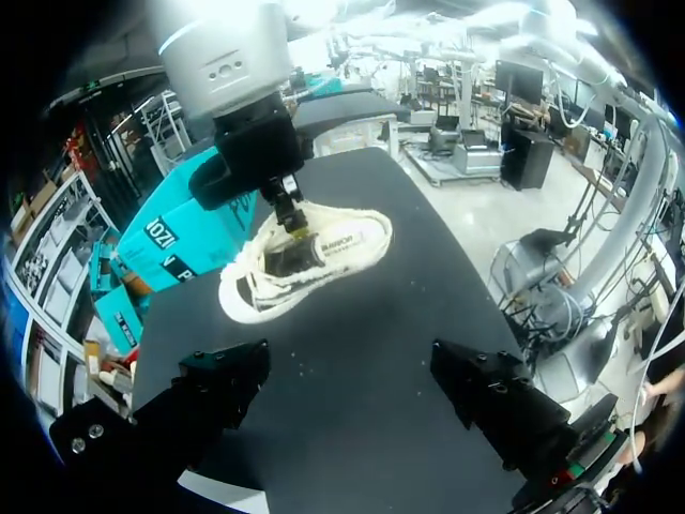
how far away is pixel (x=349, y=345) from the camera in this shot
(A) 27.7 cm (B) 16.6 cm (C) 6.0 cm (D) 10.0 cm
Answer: (A)
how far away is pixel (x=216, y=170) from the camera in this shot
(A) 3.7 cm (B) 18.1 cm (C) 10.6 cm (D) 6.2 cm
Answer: (B)
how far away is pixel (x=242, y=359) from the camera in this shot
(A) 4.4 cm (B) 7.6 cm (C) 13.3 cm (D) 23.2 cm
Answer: (B)
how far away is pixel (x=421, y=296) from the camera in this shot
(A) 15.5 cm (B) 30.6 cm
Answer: (B)
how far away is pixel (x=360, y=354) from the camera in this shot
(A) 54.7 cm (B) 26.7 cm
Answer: (B)
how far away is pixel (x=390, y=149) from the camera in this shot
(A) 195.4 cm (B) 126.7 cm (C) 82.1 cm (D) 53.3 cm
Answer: (B)
